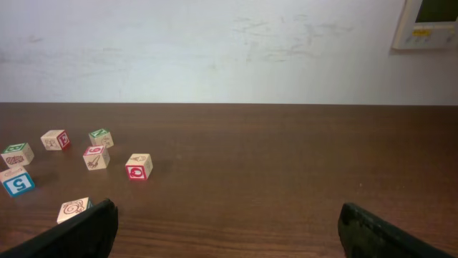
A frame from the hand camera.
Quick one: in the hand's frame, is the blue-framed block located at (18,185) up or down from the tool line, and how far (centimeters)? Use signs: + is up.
-15.0
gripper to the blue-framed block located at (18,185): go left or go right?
left
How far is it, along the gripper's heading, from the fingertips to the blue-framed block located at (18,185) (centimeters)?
20.5
